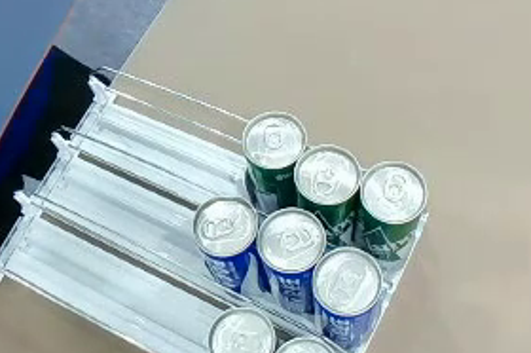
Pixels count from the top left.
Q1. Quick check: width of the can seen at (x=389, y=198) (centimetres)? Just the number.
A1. 4.7

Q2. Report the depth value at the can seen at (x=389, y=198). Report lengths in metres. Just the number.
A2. 0.497

